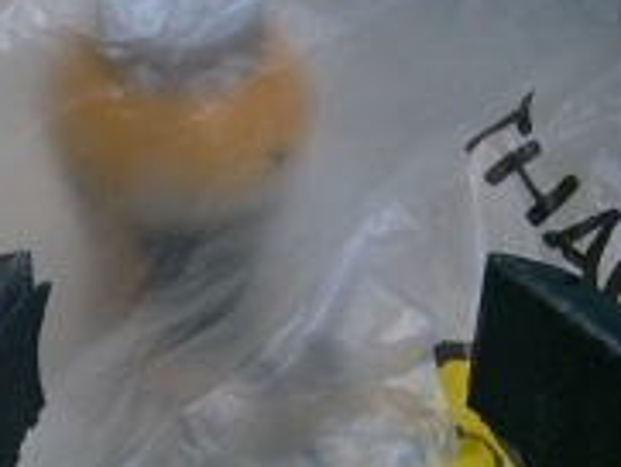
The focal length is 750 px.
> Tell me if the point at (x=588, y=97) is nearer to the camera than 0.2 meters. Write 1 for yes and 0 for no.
0
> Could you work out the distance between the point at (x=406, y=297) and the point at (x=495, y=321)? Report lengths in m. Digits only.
0.12
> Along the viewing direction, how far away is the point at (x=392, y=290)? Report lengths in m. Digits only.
0.22
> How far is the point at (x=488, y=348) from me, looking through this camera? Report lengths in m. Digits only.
0.10
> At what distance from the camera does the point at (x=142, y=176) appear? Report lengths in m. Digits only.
0.15
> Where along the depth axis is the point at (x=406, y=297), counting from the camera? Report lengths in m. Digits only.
0.22
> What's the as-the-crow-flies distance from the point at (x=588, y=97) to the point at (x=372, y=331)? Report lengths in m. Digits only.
0.11
